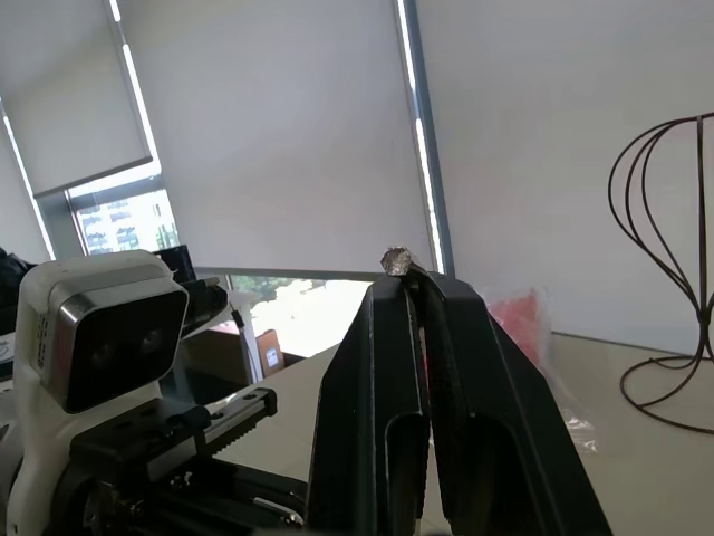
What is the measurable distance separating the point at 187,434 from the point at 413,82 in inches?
37.61

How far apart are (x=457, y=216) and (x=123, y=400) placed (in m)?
0.926

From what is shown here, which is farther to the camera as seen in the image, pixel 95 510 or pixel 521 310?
pixel 521 310

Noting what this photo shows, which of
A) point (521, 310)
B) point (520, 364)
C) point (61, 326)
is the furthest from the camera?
point (521, 310)

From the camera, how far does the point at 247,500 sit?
0.136 meters

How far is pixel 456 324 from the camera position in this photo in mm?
72

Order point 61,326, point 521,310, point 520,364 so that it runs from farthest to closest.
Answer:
point 521,310 > point 61,326 > point 520,364

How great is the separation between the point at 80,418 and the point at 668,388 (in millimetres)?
568

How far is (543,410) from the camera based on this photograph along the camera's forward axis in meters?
0.062

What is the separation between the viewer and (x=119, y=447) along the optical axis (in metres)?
0.130

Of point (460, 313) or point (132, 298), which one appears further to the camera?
point (132, 298)

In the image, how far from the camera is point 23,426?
0.439 feet

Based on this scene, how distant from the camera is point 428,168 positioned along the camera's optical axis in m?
1.006

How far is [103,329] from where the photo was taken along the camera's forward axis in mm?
129

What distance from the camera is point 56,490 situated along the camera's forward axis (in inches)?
5.33

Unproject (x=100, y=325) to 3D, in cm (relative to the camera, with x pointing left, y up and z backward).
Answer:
(7.3, -1.7, -12.7)

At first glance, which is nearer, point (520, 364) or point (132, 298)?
point (520, 364)

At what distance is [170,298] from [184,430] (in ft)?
0.145

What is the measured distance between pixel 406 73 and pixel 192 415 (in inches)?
37.92

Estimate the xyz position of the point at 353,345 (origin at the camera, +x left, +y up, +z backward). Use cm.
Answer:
(0.0, -1.3, -7.3)

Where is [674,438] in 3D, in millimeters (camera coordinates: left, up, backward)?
(-306, -161, -412)

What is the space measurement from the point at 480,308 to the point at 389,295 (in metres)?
0.017

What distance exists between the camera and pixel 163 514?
129mm
